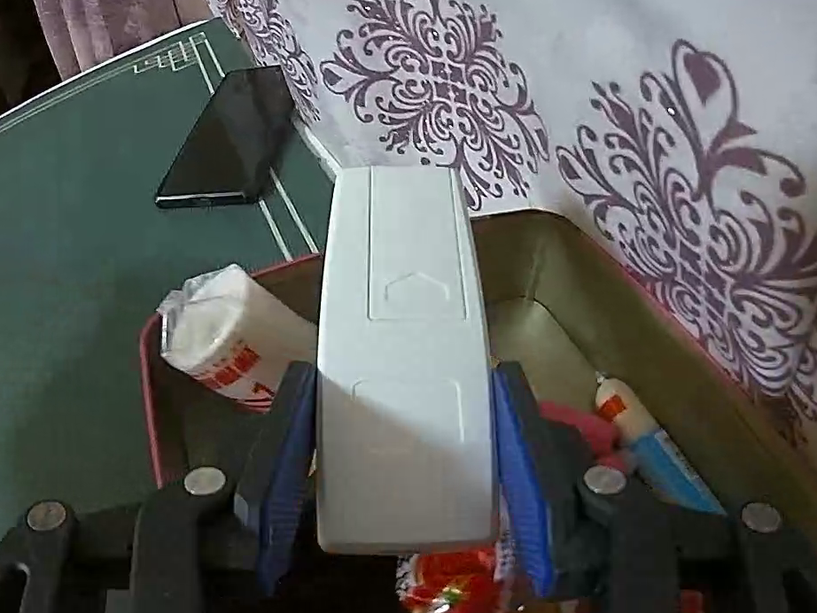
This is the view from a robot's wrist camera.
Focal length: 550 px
Sorting the image centre and the tissue roll by x ascending, which comes first, the object or the centre? -> the object
With 12 o'clock as straight ahead, which is closer to the direction of the container at (538, 271) for a viewer at the camera looking where it looks: 9 o'clock or 3 o'clock? -> 3 o'clock
One person says the white remote control is left of the tissue roll in the camera view; another says right. Which word did the mistaken person use: left or right? -> left
